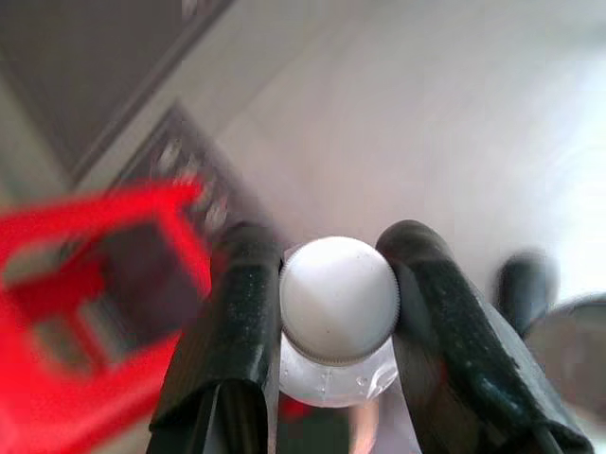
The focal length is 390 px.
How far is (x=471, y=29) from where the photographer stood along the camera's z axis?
1.895ft

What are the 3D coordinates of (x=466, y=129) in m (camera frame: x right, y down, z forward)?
(0.245, -0.155, 0.596)

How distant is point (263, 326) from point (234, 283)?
0.011 metres

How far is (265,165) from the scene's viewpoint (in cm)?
71.5

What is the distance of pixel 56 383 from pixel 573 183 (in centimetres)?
69.9

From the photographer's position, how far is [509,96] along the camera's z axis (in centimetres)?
57.4

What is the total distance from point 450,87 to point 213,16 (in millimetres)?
464

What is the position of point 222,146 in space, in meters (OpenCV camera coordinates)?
(-0.167, -0.159, 0.743)

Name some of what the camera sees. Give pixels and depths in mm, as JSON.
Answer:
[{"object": "red stool", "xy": [85, 283], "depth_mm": 825}, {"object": "patterned mat", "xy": [181, 161], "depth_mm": 761}, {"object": "bottle", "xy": [338, 318], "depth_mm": 79}]

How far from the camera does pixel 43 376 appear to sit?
373mm

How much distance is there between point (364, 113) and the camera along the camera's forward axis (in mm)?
644

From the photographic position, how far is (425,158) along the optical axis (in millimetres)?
617

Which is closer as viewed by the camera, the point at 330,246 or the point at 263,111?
the point at 330,246

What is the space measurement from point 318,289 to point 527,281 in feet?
1.973

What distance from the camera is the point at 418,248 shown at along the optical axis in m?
0.081

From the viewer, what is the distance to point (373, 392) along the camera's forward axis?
0.099m

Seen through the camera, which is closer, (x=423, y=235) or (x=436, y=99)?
(x=423, y=235)

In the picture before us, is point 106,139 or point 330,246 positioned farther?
point 106,139
